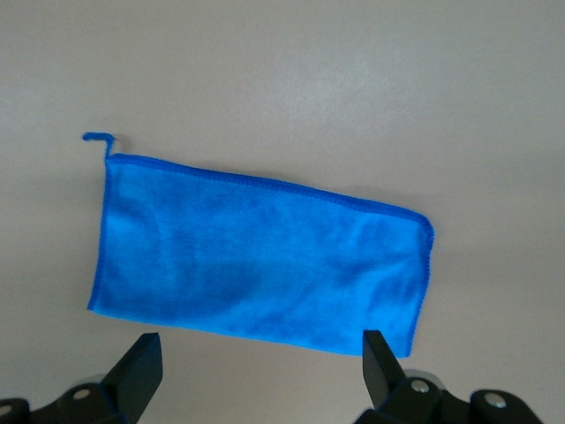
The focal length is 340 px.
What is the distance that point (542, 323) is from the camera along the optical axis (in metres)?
0.315

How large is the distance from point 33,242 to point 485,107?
39.5 centimetres

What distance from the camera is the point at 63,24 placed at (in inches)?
10.07

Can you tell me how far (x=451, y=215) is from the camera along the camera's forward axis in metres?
0.294

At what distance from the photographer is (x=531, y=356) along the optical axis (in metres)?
0.322

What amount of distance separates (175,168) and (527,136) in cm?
29.3

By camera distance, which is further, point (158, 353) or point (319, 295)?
point (319, 295)

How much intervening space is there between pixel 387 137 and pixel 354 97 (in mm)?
42

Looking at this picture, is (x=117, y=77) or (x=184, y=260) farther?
(x=184, y=260)

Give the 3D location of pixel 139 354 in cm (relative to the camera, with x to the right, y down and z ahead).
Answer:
(-5.5, 5.3, 12.8)

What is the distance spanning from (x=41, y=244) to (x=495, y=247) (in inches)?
15.60

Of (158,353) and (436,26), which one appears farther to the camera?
(436,26)

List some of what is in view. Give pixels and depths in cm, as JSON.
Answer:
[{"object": "towel", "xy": [266, 265], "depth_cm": 30.2}]

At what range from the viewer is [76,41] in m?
0.259

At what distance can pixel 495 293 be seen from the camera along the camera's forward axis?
309mm

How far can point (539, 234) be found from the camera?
29.8 centimetres

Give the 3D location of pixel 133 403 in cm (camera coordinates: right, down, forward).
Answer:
(-5.4, 6.8, 12.2)

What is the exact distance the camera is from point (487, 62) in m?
0.267
